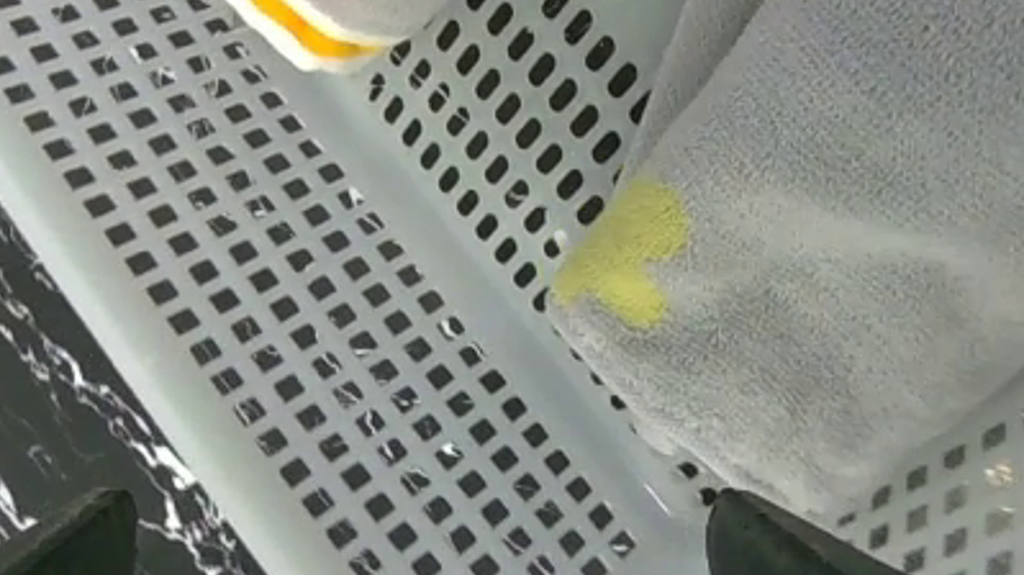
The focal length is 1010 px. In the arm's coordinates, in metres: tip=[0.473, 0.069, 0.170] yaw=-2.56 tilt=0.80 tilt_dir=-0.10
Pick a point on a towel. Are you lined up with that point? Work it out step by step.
Towel: at (976, 98)
Where the gripper would land if it went straight down: (671, 354)
Gap right in the picture ≈ 0.048 m
Gap up in the picture ≈ 0.055 m
Picture right, in the arm's axes = (cos(yaw), sin(yaw)) = (cos(-2.56), sin(-2.56)) = (-0.836, -0.549)
Picture up, in the arm's axes = (-sin(yaw), cos(yaw)) = (0.549, -0.836)
Move = gap right × picture right + gap up × picture up = 0.048 × (-0.836, -0.549) + 0.055 × (0.549, -0.836) = (-0.010, -0.072) m
Goal = tip + move = (0.473, 0.069) + (-0.010, -0.072) = (0.463, -0.003) m
Distance to move = √((-0.010)² + (-0.072)²) = 0.073 m
Lined up (within 0.02 m)? 0.073 ≥ 0.02, so no
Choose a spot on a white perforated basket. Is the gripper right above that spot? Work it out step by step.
White perforated basket: at (304, 260)
Where the gripper would land if it went straight down: (671, 354)
Gap right in the picture ≈ -0.127 m
Gap up in the picture ≈ -0.006 m (measured in the arm's xy plane; from this camera angle, the point appears above the landing spot)
Picture right, in the arm's axes = (cos(yaw), sin(yaw)) = (cos(-2.56), sin(-2.56)) = (-0.836, -0.549)
Picture up, in the arm's axes = (-sin(yaw), cos(yaw)) = (0.549, -0.836)
Move = gap right × picture right + gap up × picture up = -0.127 × (-0.836, -0.549) + (-0.006) × (0.549, -0.836) = (0.103, 0.075) m
Goal = tip + move = (0.473, 0.069) + (0.103, 0.075) = (0.576, 0.144) m
Distance to move = √(0.103² + 0.075²) = 0.127 m
Lined up (within 0.02 m)? 0.127 ≥ 0.02, so no
